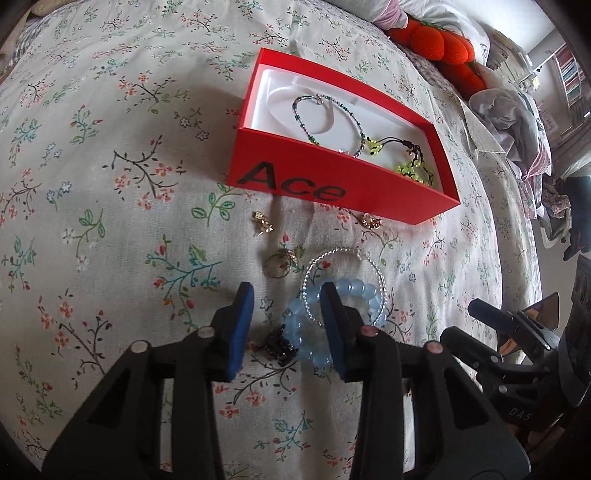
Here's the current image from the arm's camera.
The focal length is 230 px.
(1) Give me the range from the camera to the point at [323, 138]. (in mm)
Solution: 140 millimetres.
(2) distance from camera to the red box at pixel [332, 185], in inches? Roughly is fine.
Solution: 5 inches.
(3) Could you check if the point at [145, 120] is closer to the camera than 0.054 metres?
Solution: No.
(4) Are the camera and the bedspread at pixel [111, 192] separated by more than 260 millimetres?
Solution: No.
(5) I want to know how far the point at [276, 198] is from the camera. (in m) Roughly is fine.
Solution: 0.16 metres.
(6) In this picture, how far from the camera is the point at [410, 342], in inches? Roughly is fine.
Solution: 6 inches.
